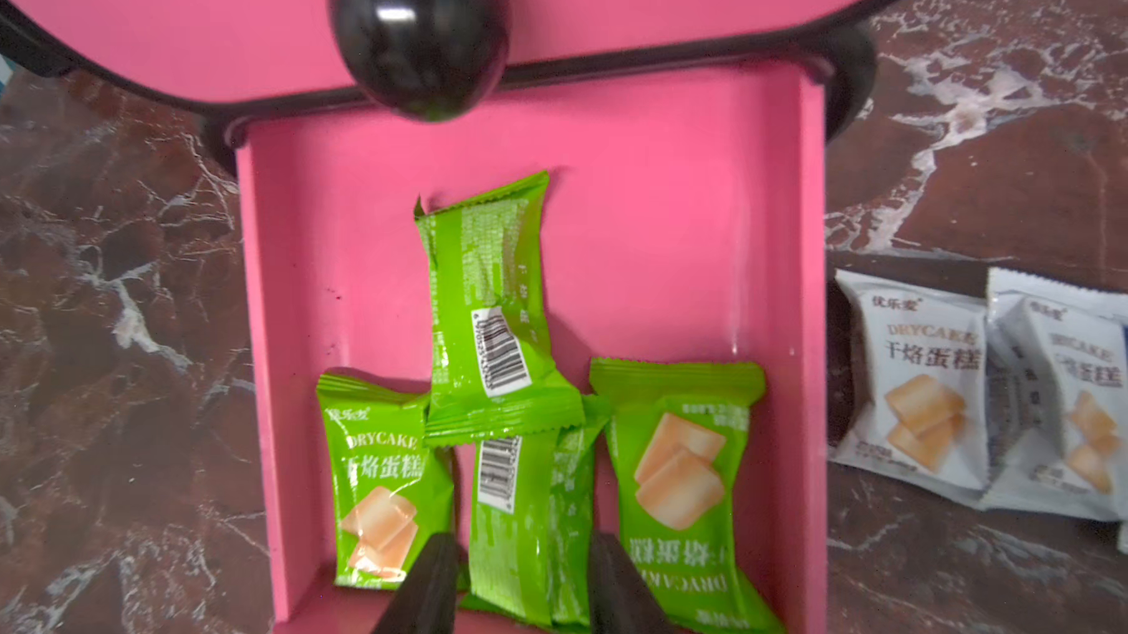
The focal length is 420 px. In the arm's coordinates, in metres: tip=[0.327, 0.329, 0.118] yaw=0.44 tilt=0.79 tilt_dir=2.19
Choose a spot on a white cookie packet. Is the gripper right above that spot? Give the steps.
White cookie packet: at (913, 438)
Spot straight below the gripper: (543, 528)
Offset right in the image ≈ 0.134 m
Offset up in the image ≈ 0.028 m
Image right, in the arm's axes = (cos(yaw), sin(yaw)) = (cos(0.44), sin(0.44)) = (0.905, 0.426)
Image up, in the arm's axes = (-sin(yaw), cos(yaw)) = (-0.426, 0.905)
Move = offset right * image right + offset up * image up = 0.134 * (0.905, 0.426) + 0.028 * (-0.426, 0.905) = (0.109, 0.082) m
Goal = tip + move = (0.327, 0.329) + (0.109, 0.082) = (0.436, 0.411) m
Distance to move = sqrt(0.109^2 + 0.082^2) = 0.136 m
Lined up (within 0.02 m)? 0.136 >= 0.02, so no
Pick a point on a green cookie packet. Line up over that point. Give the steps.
Green cookie packet: at (681, 407)
Spot straight below the gripper: (543, 528)
Offset right in the image ≈ 0.044 m
Offset up in the image ≈ 0.035 m
Image right, in the arm's axes = (cos(yaw), sin(yaw)) = (cos(0.44), sin(0.44)) = (0.905, 0.426)
Image up, in the arm's axes = (-sin(yaw), cos(yaw)) = (-0.426, 0.905)
Move = offset right * image right + offset up * image up = 0.044 * (0.905, 0.426) + 0.035 * (-0.426, 0.905) = (0.025, 0.050) m
Goal = tip + move = (0.327, 0.329) + (0.025, 0.050) = (0.352, 0.379) m
Distance to move = sqrt(0.025^2 + 0.050^2) = 0.056 m
Already lined up (within 0.02 m)? 0.056 >= 0.02, so no
